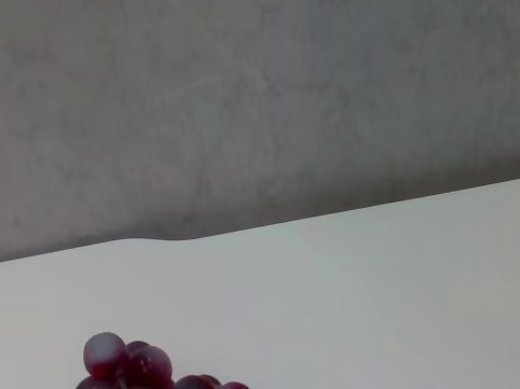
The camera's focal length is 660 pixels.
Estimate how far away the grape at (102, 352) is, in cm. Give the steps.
Actual size ~ 1.6 cm
Opposite edges: (89, 339), (119, 370)
Size in the image = sqrt((119 - 89)**2 + (370 - 339)**2) = 43 px
Distance from the camera = focal length * actual size / size in the image = 660 * 1.6 / 43 = 24.6 cm
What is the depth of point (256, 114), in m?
0.506
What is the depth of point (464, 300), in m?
0.371
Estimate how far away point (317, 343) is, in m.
0.352
